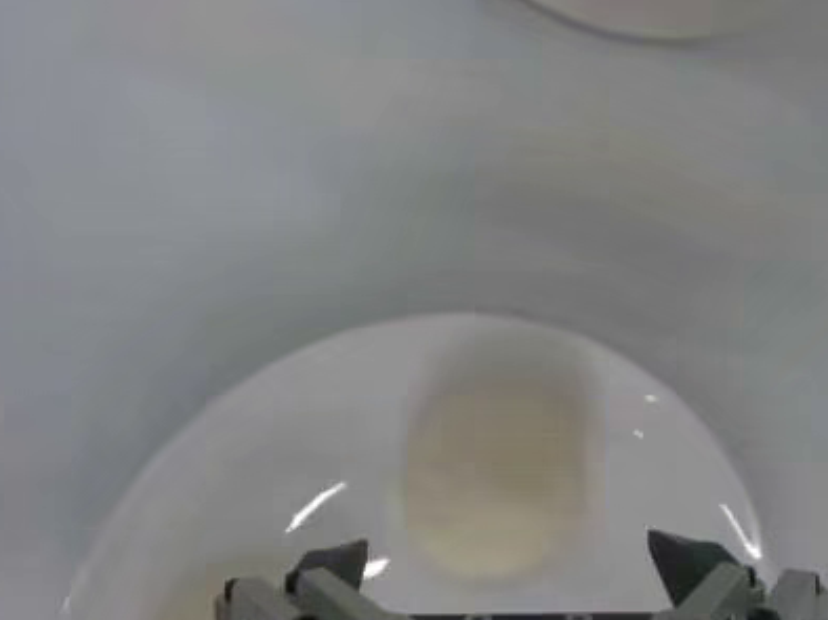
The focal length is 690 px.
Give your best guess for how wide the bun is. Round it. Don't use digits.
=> eight centimetres
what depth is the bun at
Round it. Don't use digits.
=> thirty-one centimetres
